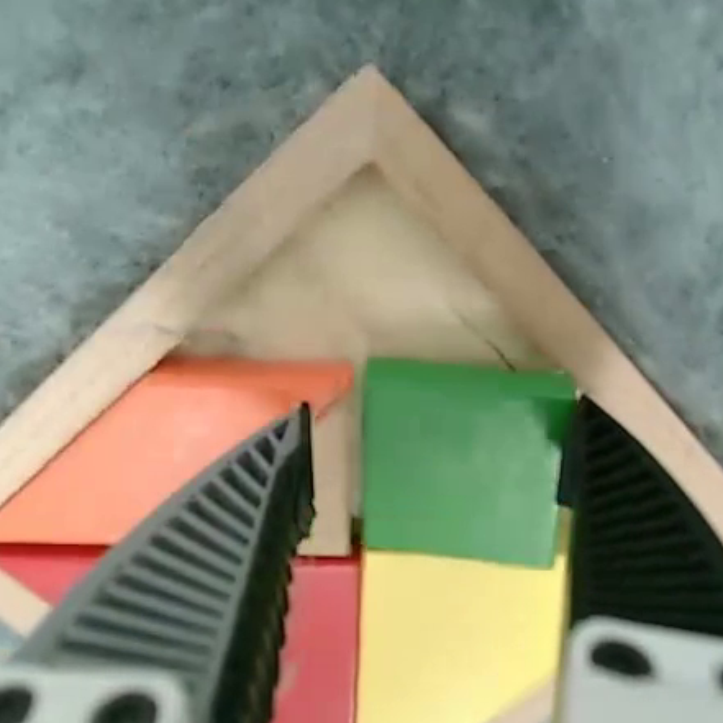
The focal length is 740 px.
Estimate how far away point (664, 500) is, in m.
0.099
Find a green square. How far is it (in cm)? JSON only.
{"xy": [464, 440], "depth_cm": 12.6}
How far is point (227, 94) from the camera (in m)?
0.116
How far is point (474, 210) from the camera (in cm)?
12.0
